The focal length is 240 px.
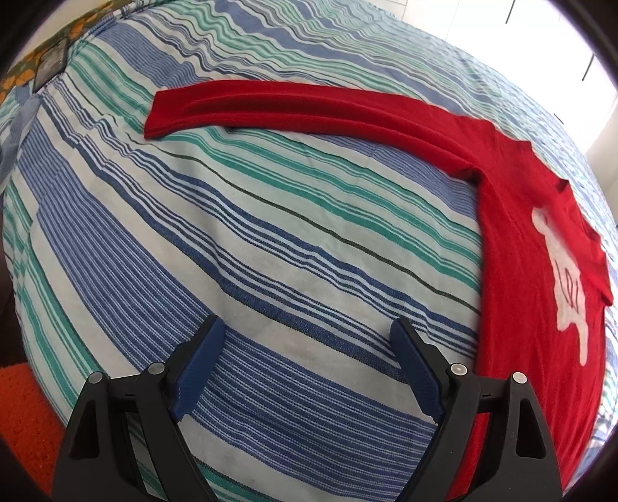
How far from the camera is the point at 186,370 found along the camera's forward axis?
0.233ft

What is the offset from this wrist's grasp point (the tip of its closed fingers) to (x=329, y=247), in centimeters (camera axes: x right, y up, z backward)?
(1.3, 4.1, -2.3)

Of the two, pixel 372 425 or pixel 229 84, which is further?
pixel 229 84

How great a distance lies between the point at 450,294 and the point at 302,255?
0.107 meters

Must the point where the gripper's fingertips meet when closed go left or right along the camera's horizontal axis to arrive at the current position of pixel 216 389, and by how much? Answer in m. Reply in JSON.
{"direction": "left", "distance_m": 0.050}

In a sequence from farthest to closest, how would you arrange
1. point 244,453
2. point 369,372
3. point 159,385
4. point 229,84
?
point 229,84 → point 369,372 → point 244,453 → point 159,385

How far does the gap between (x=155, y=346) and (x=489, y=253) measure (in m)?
0.251

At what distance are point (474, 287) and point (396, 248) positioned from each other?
0.071 meters

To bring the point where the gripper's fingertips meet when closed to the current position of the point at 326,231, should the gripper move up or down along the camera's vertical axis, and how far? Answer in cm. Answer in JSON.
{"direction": "up", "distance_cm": 5.2}

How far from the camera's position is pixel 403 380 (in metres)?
0.123

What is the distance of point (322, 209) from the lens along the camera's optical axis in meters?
0.167

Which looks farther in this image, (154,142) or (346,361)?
(154,142)

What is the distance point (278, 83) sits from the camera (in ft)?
0.712

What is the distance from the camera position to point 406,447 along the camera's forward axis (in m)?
0.105

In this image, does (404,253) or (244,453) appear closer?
(244,453)

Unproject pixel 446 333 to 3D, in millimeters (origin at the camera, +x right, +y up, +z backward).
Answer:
(91, -51, -135)

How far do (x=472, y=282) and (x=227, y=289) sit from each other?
17.2 cm

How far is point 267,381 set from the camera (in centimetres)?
11.6

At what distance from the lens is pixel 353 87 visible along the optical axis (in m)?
0.249

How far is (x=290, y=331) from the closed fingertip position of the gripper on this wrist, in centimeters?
1.3

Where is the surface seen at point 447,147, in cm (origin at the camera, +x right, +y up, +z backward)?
(14.6, 11.8, -20.4)

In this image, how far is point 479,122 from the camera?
247 millimetres

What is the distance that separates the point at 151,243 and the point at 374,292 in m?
0.155

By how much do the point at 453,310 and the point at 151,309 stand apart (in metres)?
0.196

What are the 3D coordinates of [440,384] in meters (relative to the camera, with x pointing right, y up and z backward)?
(0.045, -0.044, -0.066)

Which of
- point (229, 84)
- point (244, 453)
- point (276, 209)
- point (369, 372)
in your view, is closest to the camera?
point (244, 453)

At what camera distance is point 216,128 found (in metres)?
0.194
